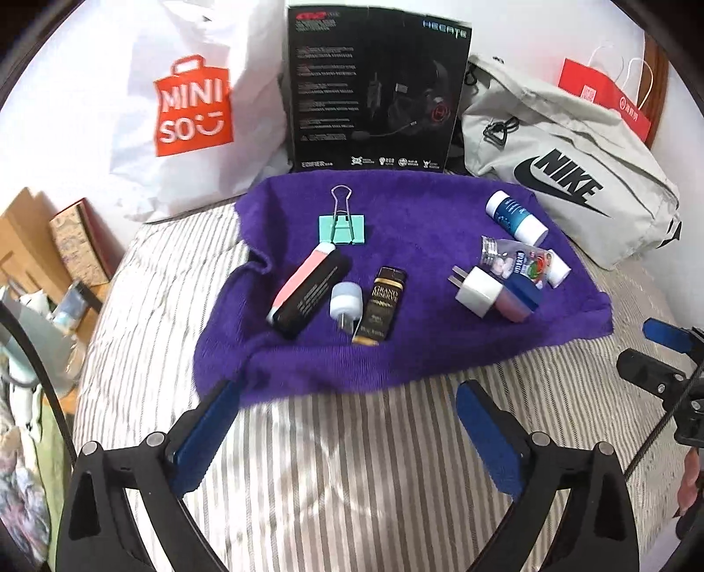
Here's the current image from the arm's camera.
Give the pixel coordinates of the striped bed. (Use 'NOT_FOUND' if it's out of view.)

(x=352, y=475)

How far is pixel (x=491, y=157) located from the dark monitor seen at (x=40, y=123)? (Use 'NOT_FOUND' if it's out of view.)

NOT_FOUND

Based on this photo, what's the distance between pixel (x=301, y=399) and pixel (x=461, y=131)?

roughly 41.3cm

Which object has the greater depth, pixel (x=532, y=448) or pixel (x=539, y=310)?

pixel (x=539, y=310)

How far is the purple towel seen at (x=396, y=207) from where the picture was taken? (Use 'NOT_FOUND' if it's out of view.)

roughly 28.3cm

